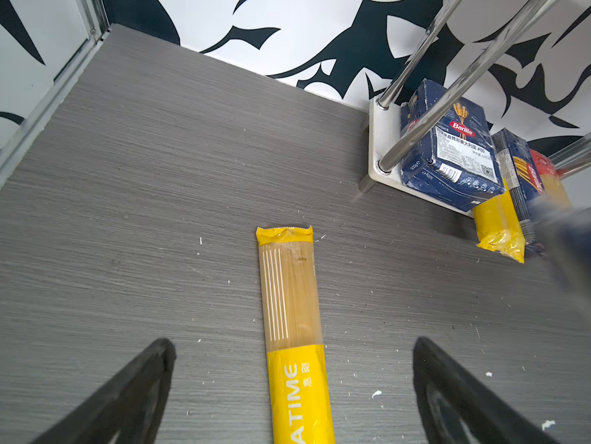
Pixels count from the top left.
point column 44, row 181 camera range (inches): 12.4
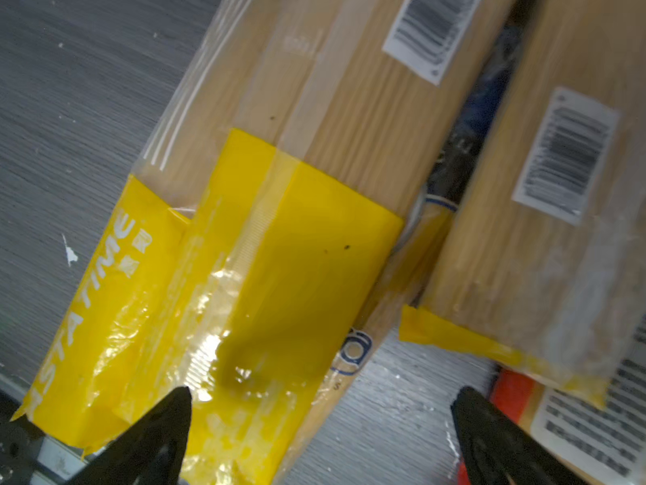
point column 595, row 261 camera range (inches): 3.7
